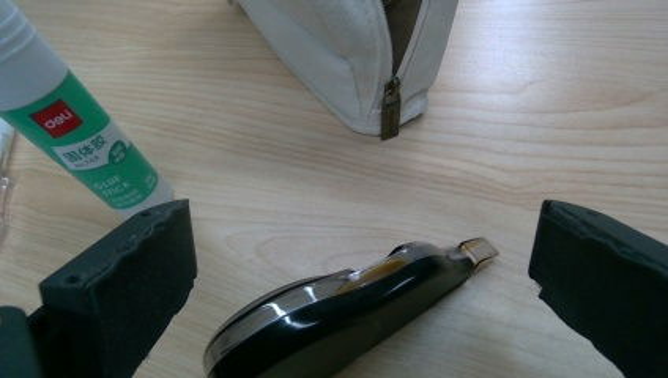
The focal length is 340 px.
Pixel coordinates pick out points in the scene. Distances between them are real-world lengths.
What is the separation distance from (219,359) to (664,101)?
219 millimetres

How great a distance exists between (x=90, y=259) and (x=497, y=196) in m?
0.141

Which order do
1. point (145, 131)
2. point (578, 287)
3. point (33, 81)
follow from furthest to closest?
point (145, 131) > point (33, 81) > point (578, 287)

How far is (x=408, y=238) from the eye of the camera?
139mm

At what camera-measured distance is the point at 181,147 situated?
18.7 centimetres

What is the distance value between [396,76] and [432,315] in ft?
0.317

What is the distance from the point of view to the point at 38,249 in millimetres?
159

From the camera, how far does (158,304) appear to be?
0.236 feet

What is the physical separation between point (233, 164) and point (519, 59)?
0.170 metres

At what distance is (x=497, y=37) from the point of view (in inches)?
8.24

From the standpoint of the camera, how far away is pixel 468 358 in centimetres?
11.1

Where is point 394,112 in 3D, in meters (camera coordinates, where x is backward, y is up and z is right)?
(-0.158, 0.036, 0.029)

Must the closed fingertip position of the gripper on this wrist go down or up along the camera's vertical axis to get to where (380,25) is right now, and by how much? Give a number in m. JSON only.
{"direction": "up", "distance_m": 0.068}

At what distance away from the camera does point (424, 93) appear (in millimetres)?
166

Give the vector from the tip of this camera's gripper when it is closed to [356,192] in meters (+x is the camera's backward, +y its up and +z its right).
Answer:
(-0.043, 0.007, 0.002)

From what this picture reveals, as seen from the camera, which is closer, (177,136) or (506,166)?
(506,166)

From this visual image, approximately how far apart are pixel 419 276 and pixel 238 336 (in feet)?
0.160

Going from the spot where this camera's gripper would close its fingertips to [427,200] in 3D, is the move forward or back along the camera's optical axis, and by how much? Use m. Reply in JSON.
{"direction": "forward", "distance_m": 0.035}

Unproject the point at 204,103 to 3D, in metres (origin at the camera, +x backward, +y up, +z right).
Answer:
(-0.208, 0.053, -0.078)

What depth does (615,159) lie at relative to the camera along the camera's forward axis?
14.8cm

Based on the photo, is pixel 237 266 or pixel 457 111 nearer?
pixel 237 266

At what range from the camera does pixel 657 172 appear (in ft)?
0.465

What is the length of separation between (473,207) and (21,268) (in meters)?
0.203

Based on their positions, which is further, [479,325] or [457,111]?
[457,111]

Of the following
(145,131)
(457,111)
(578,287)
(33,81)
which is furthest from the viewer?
(145,131)

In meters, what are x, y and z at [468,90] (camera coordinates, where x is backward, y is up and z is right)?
(-0.184, 0.054, 0.074)

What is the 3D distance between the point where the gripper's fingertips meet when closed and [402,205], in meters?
0.041
